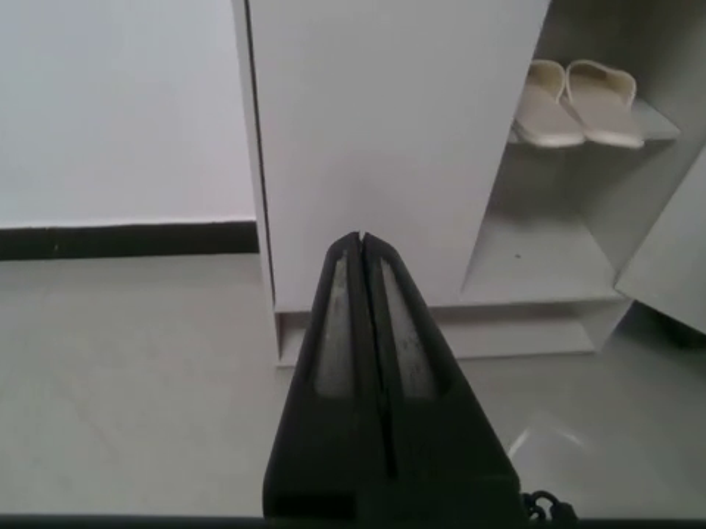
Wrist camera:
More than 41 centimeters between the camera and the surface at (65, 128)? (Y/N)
Y
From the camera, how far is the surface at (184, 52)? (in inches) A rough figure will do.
About 25 inches from the camera.
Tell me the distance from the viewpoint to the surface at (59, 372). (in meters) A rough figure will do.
I'd say 0.68 meters.
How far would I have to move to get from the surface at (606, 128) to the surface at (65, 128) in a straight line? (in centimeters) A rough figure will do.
About 70 centimeters.
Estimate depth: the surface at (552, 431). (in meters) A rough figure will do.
I'd say 0.67 meters.
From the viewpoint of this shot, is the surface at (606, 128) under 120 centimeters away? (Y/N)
Y
